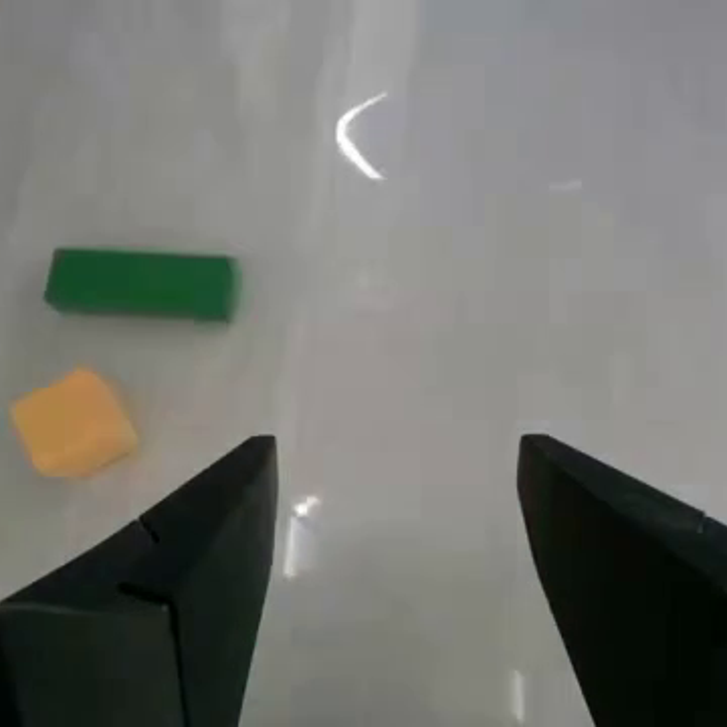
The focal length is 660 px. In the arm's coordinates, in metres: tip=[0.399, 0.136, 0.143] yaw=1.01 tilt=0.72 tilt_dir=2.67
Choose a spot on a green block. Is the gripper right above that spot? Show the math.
Green block: pixel (106, 281)
Where the gripper would land: (408, 540)
Gap right in the image: about -0.117 m
Gap up in the image: about 0.098 m
Image right, in the arm's axes = (cos(yaw), sin(yaw)) = (cos(1.01), sin(1.01)) = (0.532, 0.847)
Image up, in the arm's axes = (-sin(yaw), cos(yaw)) = (-0.847, 0.532)
Move = gap right * image right + gap up * image up = -0.117 * (0.532, 0.847) + 0.098 * (-0.847, 0.532) = (-0.145, -0.047) m
Target = tip + move = (0.399, 0.136) + (-0.145, -0.047) = (0.254, 0.089) m
Distance to move = sqrt((-0.145)^2 + (-0.047)^2) = 0.152 m
Lined up (within 0.02 m)? 0.152 >= 0.02, so no
